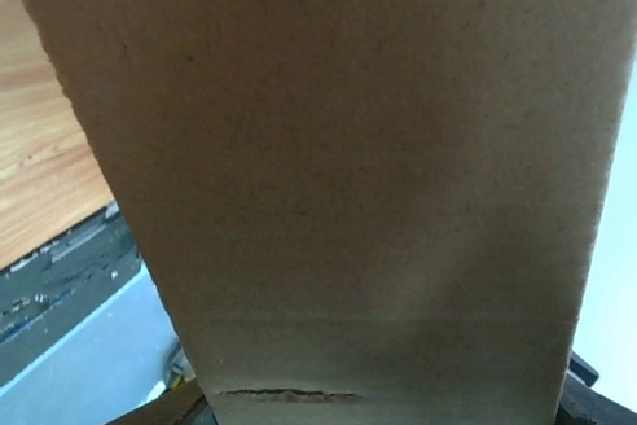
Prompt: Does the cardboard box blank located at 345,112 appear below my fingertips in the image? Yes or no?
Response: No

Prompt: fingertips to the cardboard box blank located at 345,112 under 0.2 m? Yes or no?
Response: Yes

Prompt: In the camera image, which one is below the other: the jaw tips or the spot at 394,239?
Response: The jaw tips

